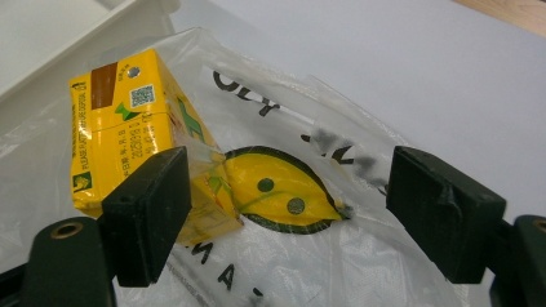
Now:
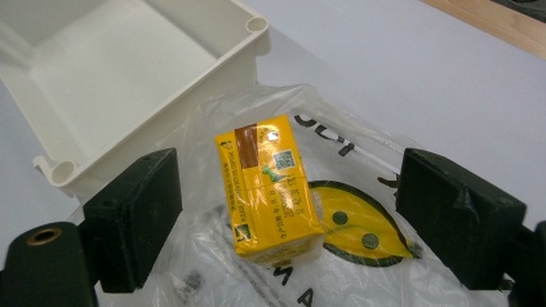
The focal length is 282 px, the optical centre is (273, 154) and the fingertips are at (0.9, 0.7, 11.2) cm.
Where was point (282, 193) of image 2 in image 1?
[133, 132]
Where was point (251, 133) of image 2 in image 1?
[109, 72]
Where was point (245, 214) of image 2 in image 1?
[87, 160]
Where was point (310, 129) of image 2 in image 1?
[232, 93]
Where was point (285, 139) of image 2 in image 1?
[148, 74]
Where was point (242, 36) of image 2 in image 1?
out of view
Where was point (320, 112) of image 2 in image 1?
[222, 62]
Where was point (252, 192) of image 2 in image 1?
[98, 134]
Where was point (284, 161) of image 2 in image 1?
[142, 97]
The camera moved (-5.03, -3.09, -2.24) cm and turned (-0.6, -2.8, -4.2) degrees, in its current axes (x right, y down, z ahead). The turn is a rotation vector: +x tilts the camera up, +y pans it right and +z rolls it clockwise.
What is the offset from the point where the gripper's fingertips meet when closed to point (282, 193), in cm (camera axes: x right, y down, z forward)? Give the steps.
Same point in image 1: (133, 132)
Lens distortion: small
Corrected for the turn = (133, 132) rotated by (0.6, 2.8, 4.2) degrees = (152, 120)
Shift in x = 152 − 282 = -130 px
Pixels from centre = 152 − 273 = -121 px
Depth = (focal length × move right − pixels from centre × move ahead) / shift = (282 × (-5.03) − (-121) × (-2.24)) / (-130) = (-1418.46 − 271.04) / (-130) = -1689.5 / (-130) = 13.0 cm
Right of the camera = (x − centre x) × depth / focal length = (282 − 273) × 13.0 / 282 = 0.4 cm
Down from the camera = (y − centre y) × depth / focal length = (193 − 154) × 13.0 / 282 = 1.8 cm
Offset = (right, down, depth) − fingertips = (0.4, 1.8, 13.0) − (0.9, 0.7, 11.2) = (-0.5, 1.1, 1.8) cm
Between the fingers? maybe
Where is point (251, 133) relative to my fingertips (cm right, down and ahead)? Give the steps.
Same point in image 1: (109, 72)
Lens distortion: small
Corrected for the turn = (109, 72) rotated by (0.6, 2.8, 4.2) degrees = (133, 60)
Shift in x = 133 − 251 = -118 px
Pixels from centre = 133 − 273 = -140 px
Depth = (focal length × move right − pixels from centre × move ahead) / shift = (282 × (-5.03) − (-140) × (-2.24)) / (-118) = (-1418.46 − 313.6) / (-118) = -1732.06 / (-118) = 14.7 cm
Right of the camera = (x − centre x) × depth / focal length = (251 − 273) × 14.7 / 282 = -1.1 cm
Down from the camera = (y − centre y) × depth / focal length = (133 − 154) × 14.7 / 282 = -1.1 cm
Offset = (right, down, depth) − fingertips = (-1.1, -1.1, 14.7) − (0.9, 0.7, 11.2) = (-2.0, -1.8, 3.5) cm
Between the fingers? no
